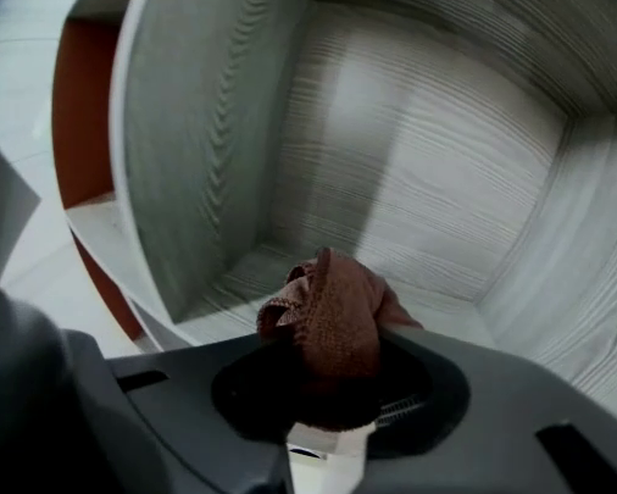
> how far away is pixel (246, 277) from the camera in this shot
It's roughly 15.3 cm from the lens.
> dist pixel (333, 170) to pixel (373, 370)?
Just about 15.0 cm.
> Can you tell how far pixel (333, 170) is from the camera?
Roughly 15.4 cm from the viewpoint.
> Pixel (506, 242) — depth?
The camera is 12.2 cm from pixel (506, 242).
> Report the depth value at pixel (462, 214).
13.0 cm from the camera.
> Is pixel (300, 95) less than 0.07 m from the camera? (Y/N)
N.
